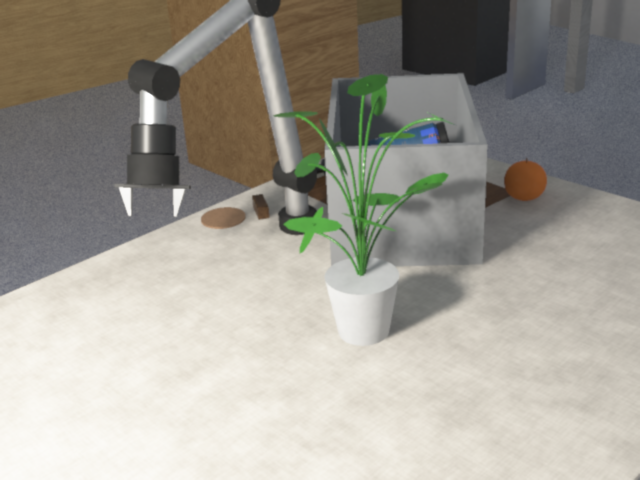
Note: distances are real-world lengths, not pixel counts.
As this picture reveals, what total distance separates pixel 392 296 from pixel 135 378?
0.39m

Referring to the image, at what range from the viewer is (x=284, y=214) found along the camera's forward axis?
5.266 feet

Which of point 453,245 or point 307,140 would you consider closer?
point 453,245

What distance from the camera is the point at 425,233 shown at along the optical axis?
1.45 metres

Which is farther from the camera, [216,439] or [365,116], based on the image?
[365,116]

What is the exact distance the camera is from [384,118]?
68.51 inches

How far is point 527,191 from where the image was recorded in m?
1.64

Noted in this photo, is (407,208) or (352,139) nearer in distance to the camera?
(407,208)

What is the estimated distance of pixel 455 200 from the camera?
1.41 meters

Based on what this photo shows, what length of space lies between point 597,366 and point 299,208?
0.62 m

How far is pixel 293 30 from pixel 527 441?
2.52 m

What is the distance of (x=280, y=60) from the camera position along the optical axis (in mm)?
1440

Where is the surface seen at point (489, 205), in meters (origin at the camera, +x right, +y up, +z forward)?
(0.331, 0.067, 1.669)

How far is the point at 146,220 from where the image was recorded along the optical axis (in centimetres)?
341.5

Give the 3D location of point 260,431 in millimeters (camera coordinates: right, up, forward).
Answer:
(-78, -250, 1119)

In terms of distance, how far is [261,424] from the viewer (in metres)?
1.13

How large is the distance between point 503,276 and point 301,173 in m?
0.46
